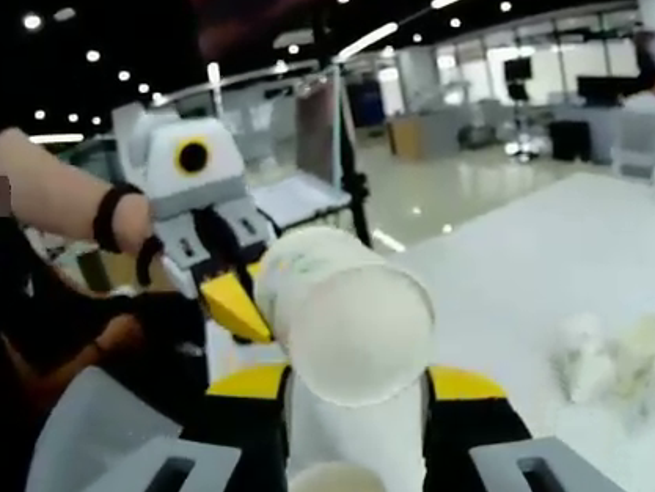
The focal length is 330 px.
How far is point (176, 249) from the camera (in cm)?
19.8
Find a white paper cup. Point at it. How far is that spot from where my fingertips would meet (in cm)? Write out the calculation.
Where the fingertips would meet: at (381, 356), depth: about 12.8 cm
White paper cup: at (352, 318), depth: about 10.4 cm
Forward = object depth - fingertip depth = 10.4 - 12.8 = -2.4 cm
Right of the fingertips: about -1.2 cm
Down from the fingertips: about -2.4 cm
Total distance = sqrt(forward^2 + right^2 + down^2) = sqrt((-2.4)^2 + (-1.2)^2 + (-2.4)^2) = 3.6 cm
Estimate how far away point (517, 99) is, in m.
4.189
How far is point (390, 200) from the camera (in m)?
3.827
